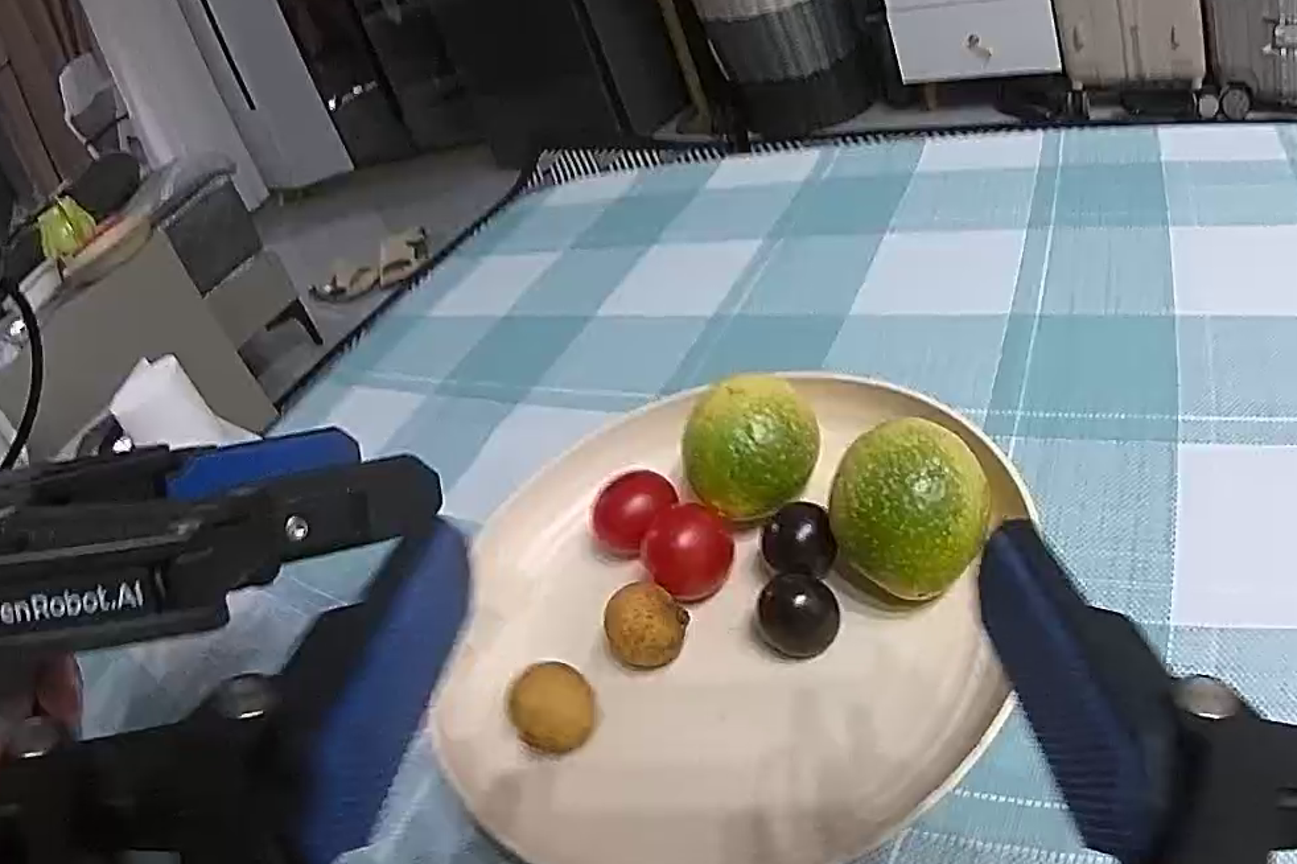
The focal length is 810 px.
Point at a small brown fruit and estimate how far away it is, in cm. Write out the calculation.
Pixel: (645, 624)
Edge pixels: (612, 594), (675, 657)
Span in pixels = √((675 − 612)² + (657 − 594)²) = 89 px
Physical span ≈ 3.0 cm
Depth = focal length × physical span / span in pixels = 810 × 3.0 / 89 = 27.3 cm
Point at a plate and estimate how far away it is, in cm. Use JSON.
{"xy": [733, 772], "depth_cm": 22.3}
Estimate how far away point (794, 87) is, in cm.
189.2
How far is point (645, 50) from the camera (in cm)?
213.9
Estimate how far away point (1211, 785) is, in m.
0.06
